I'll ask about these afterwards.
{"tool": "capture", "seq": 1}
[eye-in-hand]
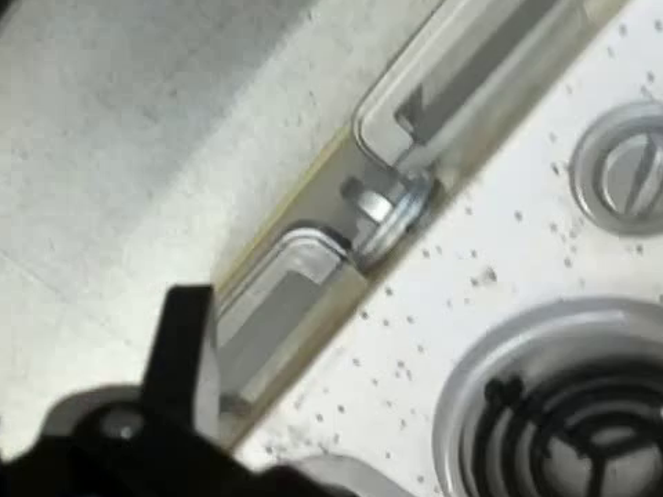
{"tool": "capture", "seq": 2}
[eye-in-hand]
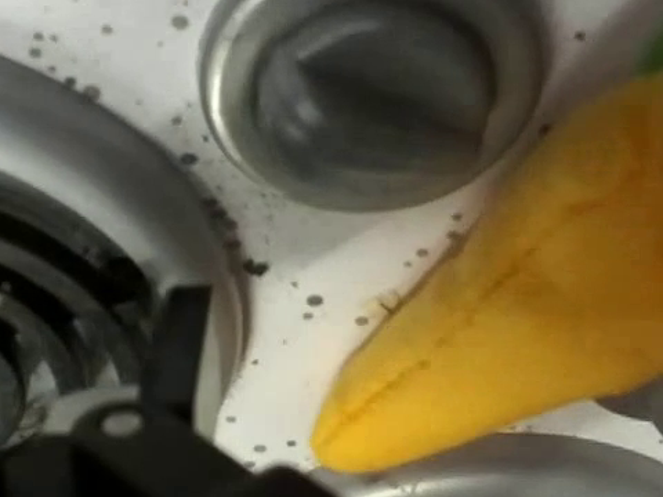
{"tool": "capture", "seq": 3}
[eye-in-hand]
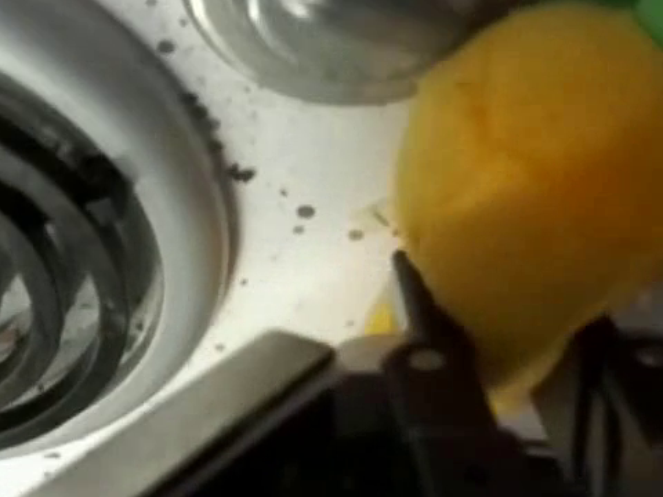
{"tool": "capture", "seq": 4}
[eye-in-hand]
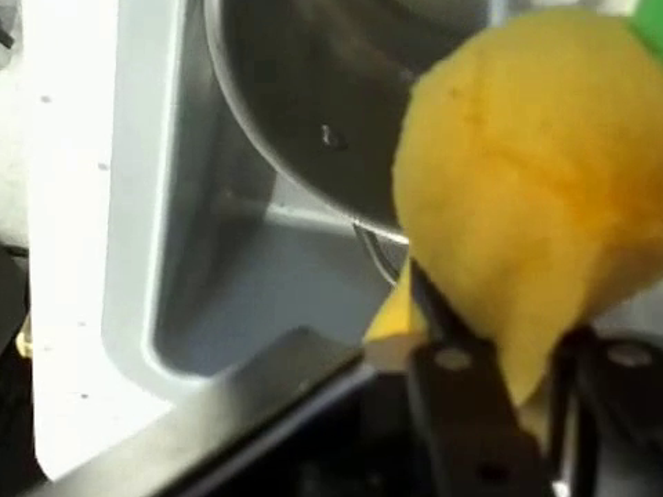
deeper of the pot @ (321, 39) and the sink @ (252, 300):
The sink.
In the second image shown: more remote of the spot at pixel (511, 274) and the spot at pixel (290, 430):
The spot at pixel (290, 430).
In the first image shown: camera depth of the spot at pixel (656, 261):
40 centimeters.
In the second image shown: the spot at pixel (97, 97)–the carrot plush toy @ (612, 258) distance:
8 centimeters.
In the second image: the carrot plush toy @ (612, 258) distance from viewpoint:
14 centimeters.
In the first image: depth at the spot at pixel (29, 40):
98 centimeters.
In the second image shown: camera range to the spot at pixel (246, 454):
24 centimeters.
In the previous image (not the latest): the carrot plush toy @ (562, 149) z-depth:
13 centimeters.
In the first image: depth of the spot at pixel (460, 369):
43 centimeters.
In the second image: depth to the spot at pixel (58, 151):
16 centimeters.
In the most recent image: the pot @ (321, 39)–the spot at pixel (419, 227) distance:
11 centimeters.
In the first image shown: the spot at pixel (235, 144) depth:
99 centimeters.
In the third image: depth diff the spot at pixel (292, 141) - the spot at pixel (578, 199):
4 centimeters.
